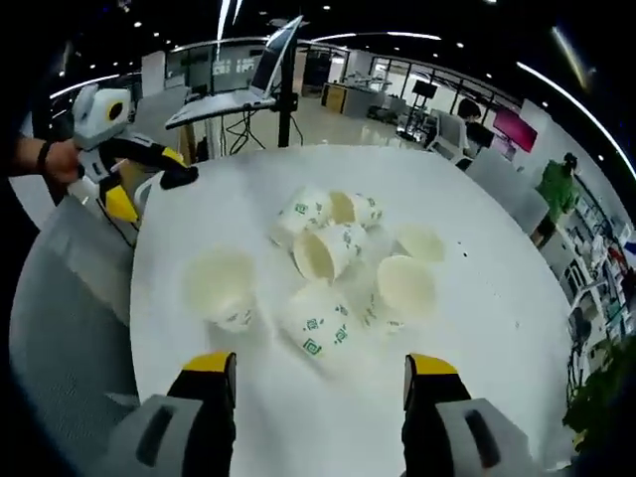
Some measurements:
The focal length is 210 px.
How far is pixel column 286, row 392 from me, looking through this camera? 184 millimetres
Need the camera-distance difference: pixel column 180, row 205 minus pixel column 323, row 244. 104 millimetres
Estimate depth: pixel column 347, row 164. 530 millimetres
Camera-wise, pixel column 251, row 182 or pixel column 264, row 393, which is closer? Pixel column 264, row 393
